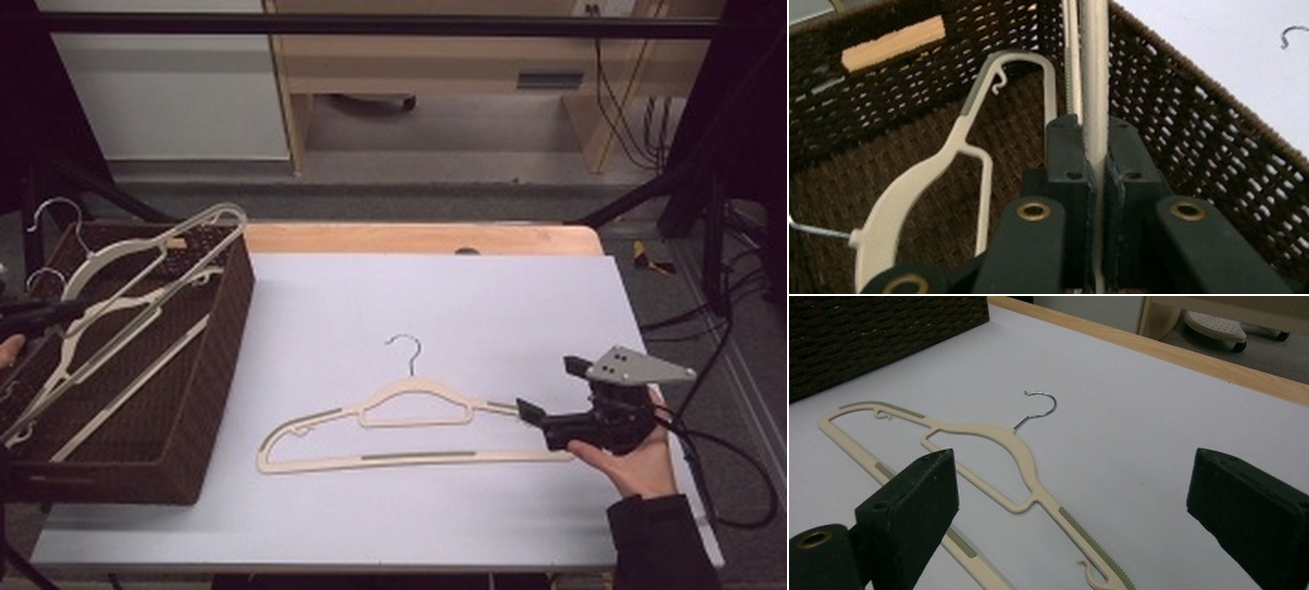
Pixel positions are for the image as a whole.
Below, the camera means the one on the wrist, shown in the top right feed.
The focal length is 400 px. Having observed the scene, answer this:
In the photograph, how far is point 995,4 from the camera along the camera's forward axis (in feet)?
1.056

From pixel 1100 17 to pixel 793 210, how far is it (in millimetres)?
310

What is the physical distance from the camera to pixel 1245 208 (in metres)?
0.243

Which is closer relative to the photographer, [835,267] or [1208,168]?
[1208,168]

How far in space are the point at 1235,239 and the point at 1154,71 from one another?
8.06 inches

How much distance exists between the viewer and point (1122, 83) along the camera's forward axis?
0.971ft

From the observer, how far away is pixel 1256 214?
238 mm

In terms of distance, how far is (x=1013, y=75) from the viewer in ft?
1.250

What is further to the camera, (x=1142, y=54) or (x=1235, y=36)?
(x=1235, y=36)

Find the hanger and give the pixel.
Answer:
[1094, 42]

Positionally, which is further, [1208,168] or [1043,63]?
[1043,63]

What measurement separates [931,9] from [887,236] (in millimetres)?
166

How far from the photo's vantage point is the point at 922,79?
1.095 feet

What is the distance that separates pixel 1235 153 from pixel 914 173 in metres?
0.190

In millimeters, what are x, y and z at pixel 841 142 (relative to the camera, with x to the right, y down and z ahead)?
(-171, -4, 326)

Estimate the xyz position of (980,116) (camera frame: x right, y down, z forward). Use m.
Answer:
(-0.060, -0.027, 0.353)

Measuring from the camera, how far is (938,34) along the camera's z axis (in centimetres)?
43.9

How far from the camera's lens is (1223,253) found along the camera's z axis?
0.063 meters
